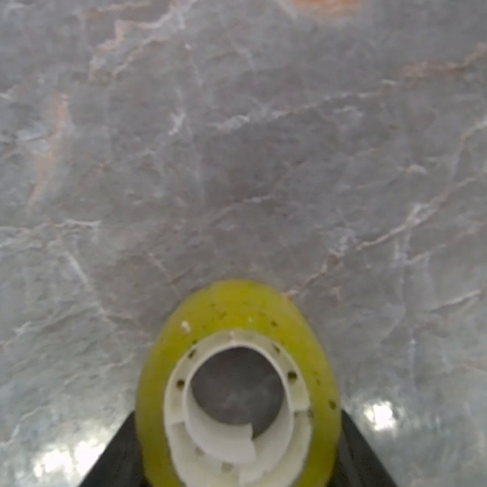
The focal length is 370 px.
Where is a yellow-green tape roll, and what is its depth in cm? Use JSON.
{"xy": [283, 475], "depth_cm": 7.9}
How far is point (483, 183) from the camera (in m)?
0.093
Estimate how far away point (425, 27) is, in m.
0.089
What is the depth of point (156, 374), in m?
0.079
